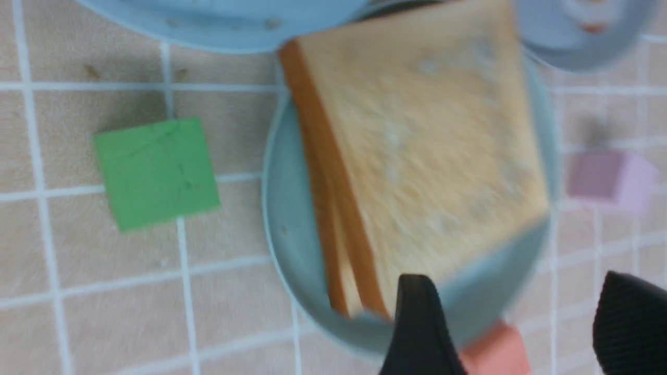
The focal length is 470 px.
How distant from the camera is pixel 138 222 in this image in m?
0.160

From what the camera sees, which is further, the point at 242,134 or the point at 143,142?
the point at 242,134

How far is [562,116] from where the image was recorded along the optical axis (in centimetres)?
33.1

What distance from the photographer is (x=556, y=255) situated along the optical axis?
0.336 meters

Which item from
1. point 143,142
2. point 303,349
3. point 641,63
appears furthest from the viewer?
point 641,63

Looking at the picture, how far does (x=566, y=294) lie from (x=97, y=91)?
1.069 feet

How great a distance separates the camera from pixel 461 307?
282 mm

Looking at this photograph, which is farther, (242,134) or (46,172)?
(242,134)

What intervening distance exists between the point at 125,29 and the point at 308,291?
0.139 meters

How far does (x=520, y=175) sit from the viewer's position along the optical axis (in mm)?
235

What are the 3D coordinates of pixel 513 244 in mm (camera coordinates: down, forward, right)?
(31, 293, 109)

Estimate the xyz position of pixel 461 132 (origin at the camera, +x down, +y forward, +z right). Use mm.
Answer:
(-28, 215, 57)

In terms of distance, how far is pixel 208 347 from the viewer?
21.3 cm

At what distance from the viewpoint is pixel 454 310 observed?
281 millimetres

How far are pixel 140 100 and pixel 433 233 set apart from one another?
135mm

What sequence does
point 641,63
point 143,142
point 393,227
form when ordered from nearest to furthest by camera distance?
point 143,142 → point 393,227 → point 641,63

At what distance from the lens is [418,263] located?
20.5 centimetres

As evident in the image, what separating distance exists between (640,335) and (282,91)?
169mm

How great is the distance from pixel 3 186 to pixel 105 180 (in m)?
0.048

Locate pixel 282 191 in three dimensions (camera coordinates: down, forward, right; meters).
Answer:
(-0.001, 0.218, -0.025)

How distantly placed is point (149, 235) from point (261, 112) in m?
0.072

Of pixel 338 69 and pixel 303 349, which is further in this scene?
pixel 303 349

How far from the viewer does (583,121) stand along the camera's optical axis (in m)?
0.344
